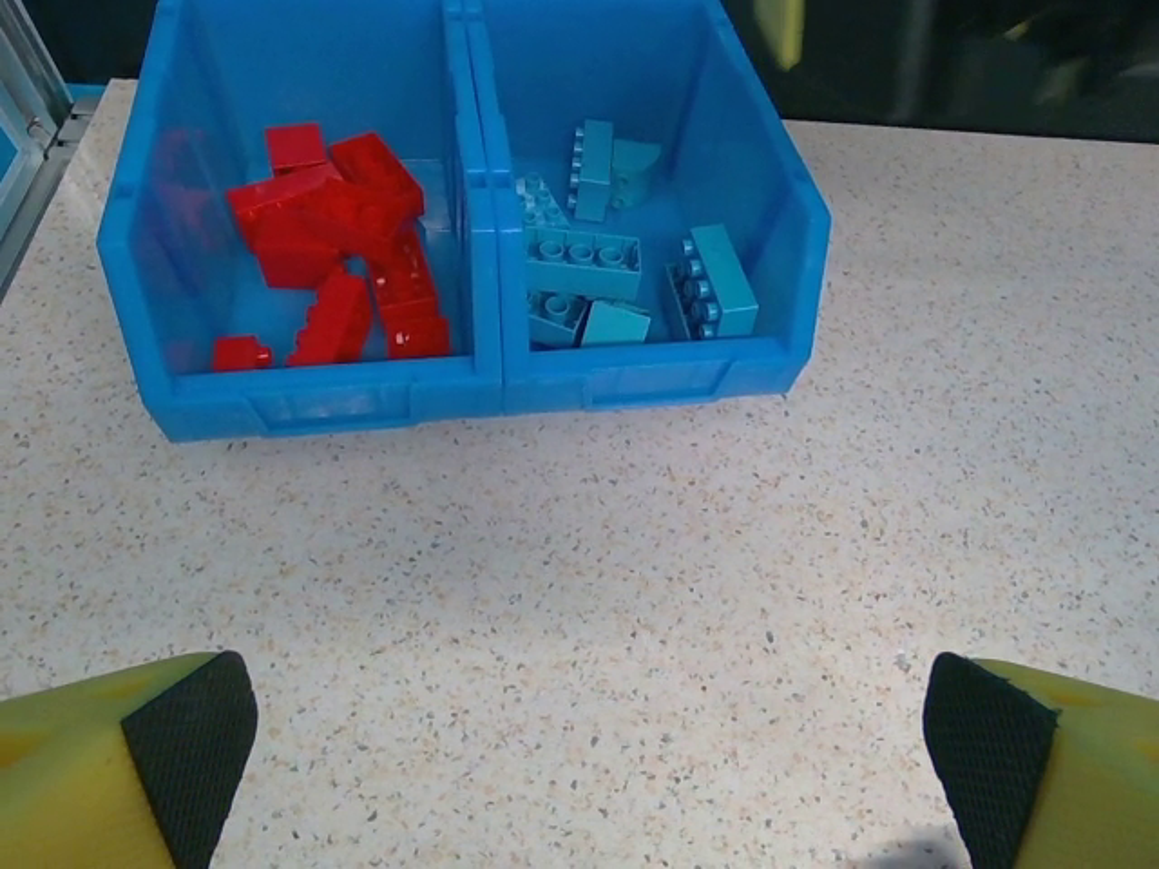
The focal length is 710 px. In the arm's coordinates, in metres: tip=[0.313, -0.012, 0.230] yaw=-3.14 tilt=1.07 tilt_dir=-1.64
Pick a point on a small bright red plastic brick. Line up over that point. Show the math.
Small bright red plastic brick: pixel (296, 145)
Where the gripper would land: (514, 829)
Offset right in the picture ~ -0.156 m
Offset up in the picture ~ 0.350 m
Picture right, in the arm's axes = (cos(yaw), sin(yaw)) = (cos(-3.14), sin(-3.14)) = (-1.000, -0.002)
Picture up, in the arm's axes = (-sin(yaw), cos(yaw)) = (0.002, -1.000)
Move = offset right * picture right + offset up * picture up = -0.156 * (-1.000, -0.002) + 0.350 * (0.002, -1.000) = (0.157, -0.350) m
New position = tip + move = (0.313, -0.012) + (0.157, -0.350) = (0.470, -0.362) m
Distance to move = sqrt(0.157**2 + (-0.350)**2) = 0.384 m
Lined up before the move (within 0.02 m)? 0.384 >= 0.02, so no
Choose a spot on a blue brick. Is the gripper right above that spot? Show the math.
Blue brick: pixel (569, 261)
Where the gripper would land: (514, 829)
Offset right in the picture ~ 0.009 m
Offset up in the picture ~ 0.261 m
Picture right, in the arm's axes = (cos(yaw), sin(yaw)) = (cos(-3.14), sin(-3.14)) = (-1.000, -0.002)
Picture up, in the arm's axes = (-sin(yaw), cos(yaw)) = (0.002, -1.000)
Move = offset right * picture right + offset up * picture up = 0.009 * (-1.000, -0.002) + 0.261 * (0.002, -1.000) = (-0.008, -0.261) m
New position = tip + move = (0.313, -0.012) + (-0.008, -0.261) = (0.305, -0.273) m
Distance to move = sqrt((-0.008)**2 + (-0.261)**2) = 0.261 m
Lined up (within 0.02 m)? 0.261 >= 0.02, so no
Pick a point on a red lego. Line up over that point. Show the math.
Red lego: pixel (335, 334)
Where the gripper would land: (514, 829)
Offset right in the picture ~ -0.105 m
Offset up in the picture ~ 0.209 m
Picture right, in the arm's axes = (cos(yaw), sin(yaw)) = (cos(-3.14), sin(-3.14)) = (-1.000, -0.002)
Picture up, in the arm's axes = (-sin(yaw), cos(yaw)) = (0.002, -1.000)
Move = offset right * picture right + offset up * picture up = -0.105 * (-1.000, -0.002) + 0.209 * (0.002, -1.000) = (0.105, -0.209) m
New position = tip + move = (0.313, -0.012) + (0.105, -0.209) = (0.418, -0.221) m
Distance to move = sqrt(0.105**2 + (-0.209)**2) = 0.234 m
Lined up before the move (within 0.02 m)? 0.234 >= 0.02, so no
